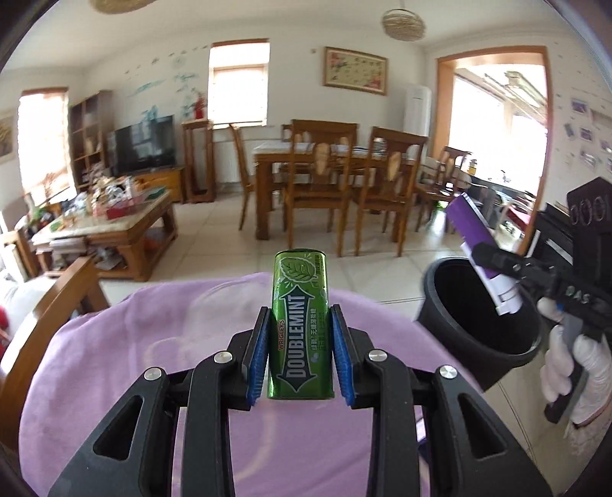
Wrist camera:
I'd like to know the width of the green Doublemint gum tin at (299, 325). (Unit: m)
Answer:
0.027 m
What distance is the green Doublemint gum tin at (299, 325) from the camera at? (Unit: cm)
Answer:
10.9 cm
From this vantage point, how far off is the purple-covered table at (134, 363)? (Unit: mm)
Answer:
218 mm
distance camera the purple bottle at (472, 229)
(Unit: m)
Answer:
0.154 m
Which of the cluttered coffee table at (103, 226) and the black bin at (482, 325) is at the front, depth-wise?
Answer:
the black bin
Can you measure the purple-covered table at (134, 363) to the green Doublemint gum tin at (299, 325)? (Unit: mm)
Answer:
254 mm
